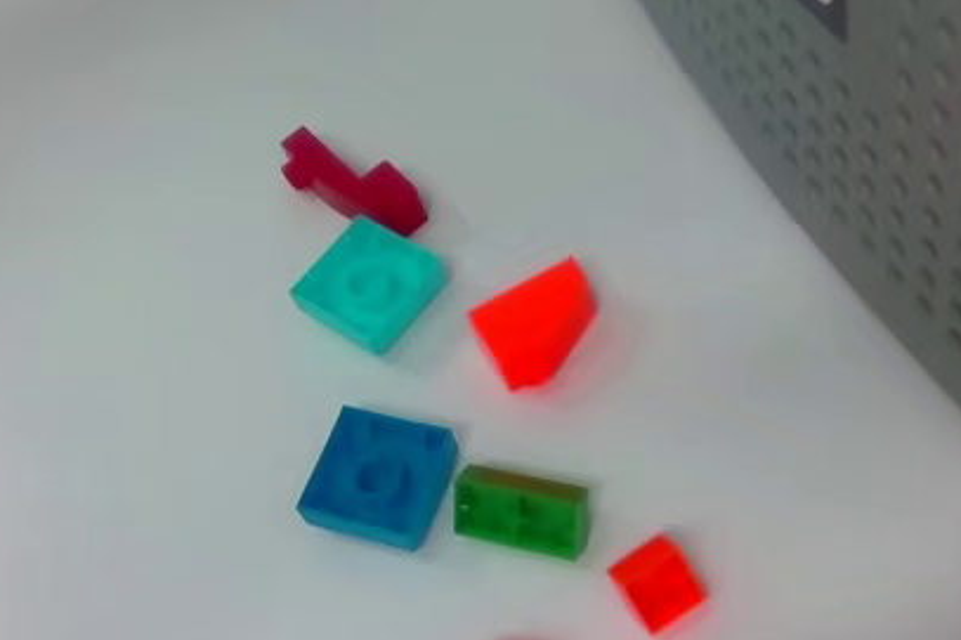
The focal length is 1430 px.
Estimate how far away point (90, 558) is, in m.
0.383
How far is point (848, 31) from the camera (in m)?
0.283
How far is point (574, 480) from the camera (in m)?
0.354
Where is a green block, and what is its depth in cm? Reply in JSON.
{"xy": [508, 508], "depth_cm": 34.6}
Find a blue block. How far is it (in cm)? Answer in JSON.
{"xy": [381, 473], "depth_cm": 36.0}
